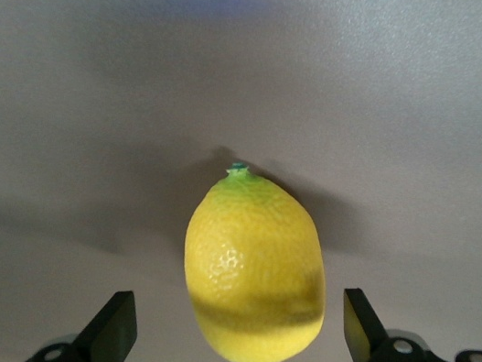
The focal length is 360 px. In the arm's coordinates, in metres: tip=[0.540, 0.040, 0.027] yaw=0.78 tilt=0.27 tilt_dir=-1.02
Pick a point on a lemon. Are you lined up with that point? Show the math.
Lemon: at (254, 269)
Spot straight below the gripper: (240, 294)
Error right in the image ≈ 0.010 m
Error up in the image ≈ 0.034 m
Image right, in the arm's axes = (cos(yaw), sin(yaw)) = (cos(0.78), sin(0.78)) = (0.711, 0.703)
Image up, in the arm's axes = (-sin(yaw), cos(yaw)) = (-0.703, 0.711)
Move = error right × image right + error up × image up = 0.010 × (0.711, 0.703) + 0.034 × (-0.703, 0.711) = (-0.017, 0.031) m
New position = tip + move = (0.540, 0.040) + (-0.017, 0.031) = (0.523, 0.071) m
Distance to move = √((-0.017)² + 0.031²) = 0.035 m
Lined up (within 0.02 m)? 0.035 ≥ 0.02, so no
